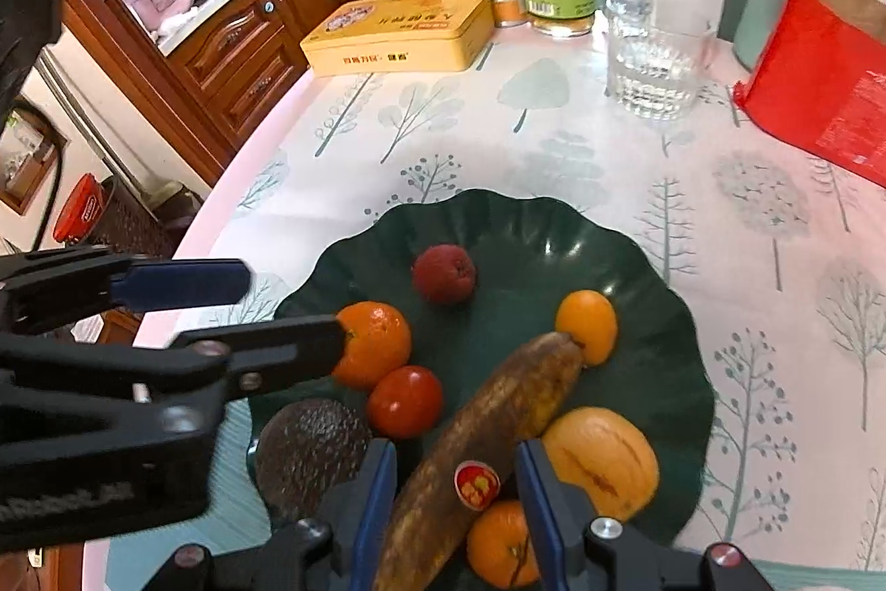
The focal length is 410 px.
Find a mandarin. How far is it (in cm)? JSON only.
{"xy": [374, 343], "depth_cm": 19.6}
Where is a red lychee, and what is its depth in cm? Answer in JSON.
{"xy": [445, 274], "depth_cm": 21.1}
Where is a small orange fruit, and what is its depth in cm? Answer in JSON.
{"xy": [587, 318], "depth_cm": 18.5}
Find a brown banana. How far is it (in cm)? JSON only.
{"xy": [488, 425], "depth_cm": 16.5}
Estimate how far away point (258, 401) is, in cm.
21.1
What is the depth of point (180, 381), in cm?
7.0
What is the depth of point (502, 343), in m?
0.215
